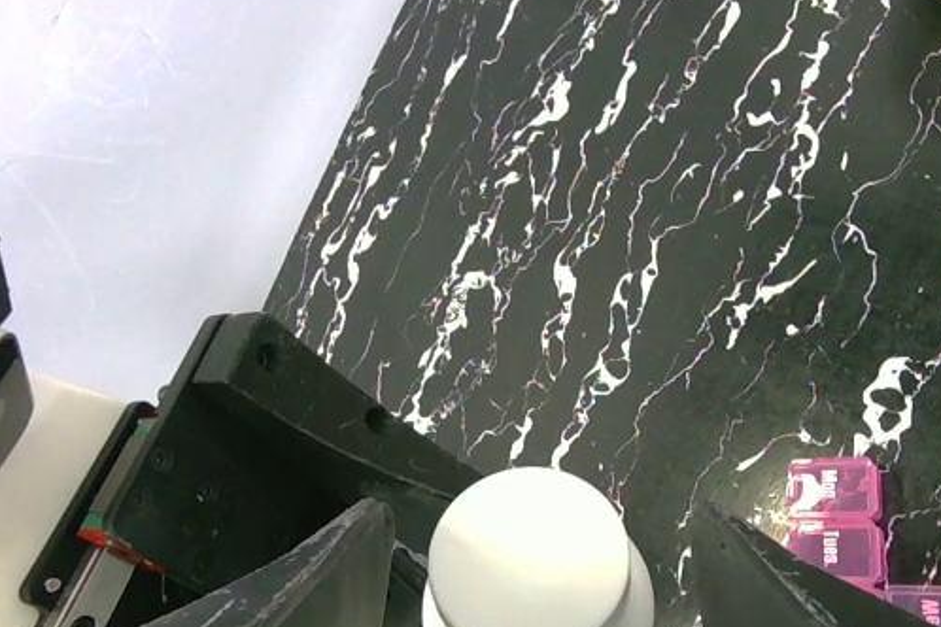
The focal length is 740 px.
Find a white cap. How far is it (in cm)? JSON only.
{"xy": [530, 550], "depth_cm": 13.9}
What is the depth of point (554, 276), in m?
0.490
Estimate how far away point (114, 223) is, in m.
0.611
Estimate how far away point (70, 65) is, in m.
0.547
